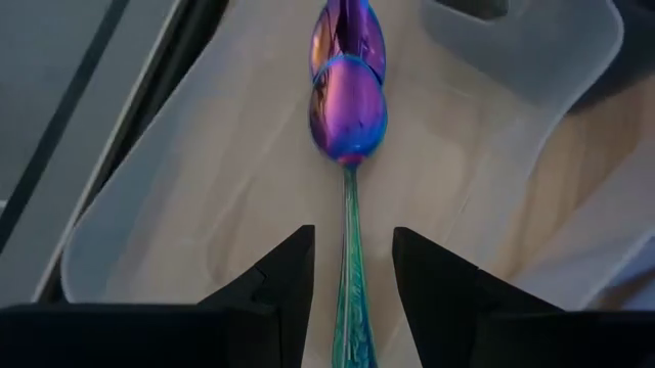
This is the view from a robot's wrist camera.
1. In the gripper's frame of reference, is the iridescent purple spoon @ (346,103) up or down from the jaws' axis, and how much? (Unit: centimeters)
Move the gripper 4 cm up.
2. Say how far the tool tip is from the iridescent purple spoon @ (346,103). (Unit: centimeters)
roughly 8 cm
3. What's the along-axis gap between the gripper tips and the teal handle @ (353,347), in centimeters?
Still 2 cm.
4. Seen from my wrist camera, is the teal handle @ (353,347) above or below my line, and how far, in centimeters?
Around 7 cm down, I think.
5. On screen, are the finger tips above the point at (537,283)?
Yes.
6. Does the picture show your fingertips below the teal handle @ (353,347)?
No.
